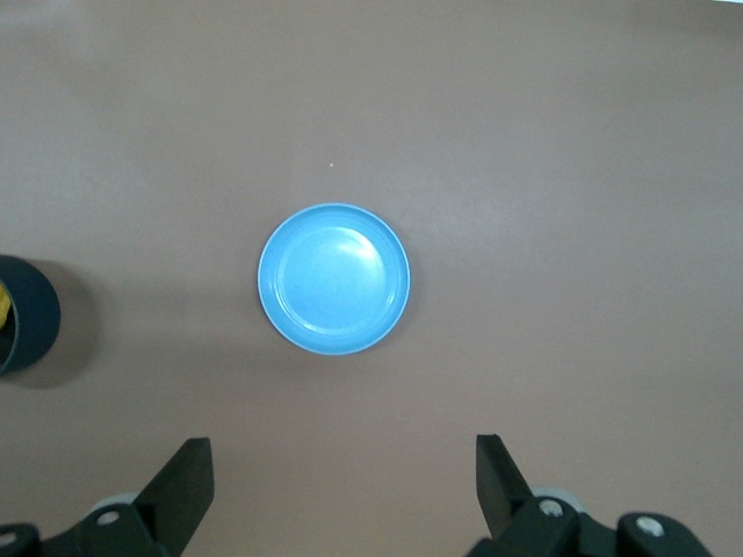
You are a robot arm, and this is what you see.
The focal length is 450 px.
What's the plate at (333, 269)'s width? No need to be exact.
About 20 cm.

Estimate the camera's range to the plate at (333, 269). No need to be exact.
About 60 cm.

